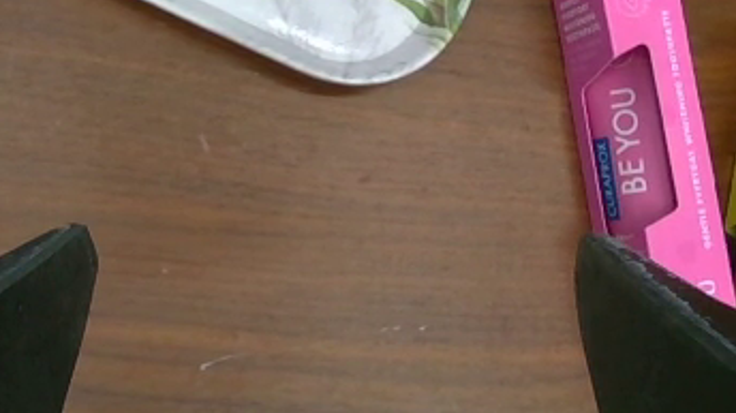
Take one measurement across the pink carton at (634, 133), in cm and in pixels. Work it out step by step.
True size: about 4.6 cm
Endpoints: (579, 144), (703, 121)
Size in pixels = sqrt((703 - 579)^2 + (144 - 121)^2) = 126 px
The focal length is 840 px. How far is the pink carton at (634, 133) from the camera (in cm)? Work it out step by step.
Depth = focal length * true size / size in pixels = 840 * 4.6 / 126 = 30.7 cm
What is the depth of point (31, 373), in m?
0.12
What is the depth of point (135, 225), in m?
0.29
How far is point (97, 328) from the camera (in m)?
0.28
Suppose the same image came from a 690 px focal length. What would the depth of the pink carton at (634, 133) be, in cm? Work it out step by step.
Depth = focal length * true size / size in pixels = 690 * 4.6 / 126 = 25.2 cm
